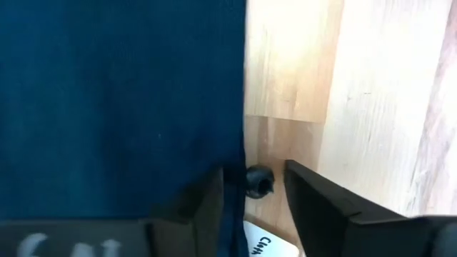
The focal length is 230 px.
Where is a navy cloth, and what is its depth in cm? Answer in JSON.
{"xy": [122, 100], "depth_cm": 10.4}
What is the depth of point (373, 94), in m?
0.103
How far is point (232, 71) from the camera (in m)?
0.102
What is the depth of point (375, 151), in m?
0.107
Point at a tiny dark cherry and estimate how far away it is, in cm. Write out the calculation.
Location: (258, 180)
Edges: (259, 165), (259, 198)
Size in the image = 198 - 165 = 33 px
Physical size ~ 1.5 cm
Depth = focal length * physical size / size in the image = 230 * 1.5 / 33 = 10.5 cm
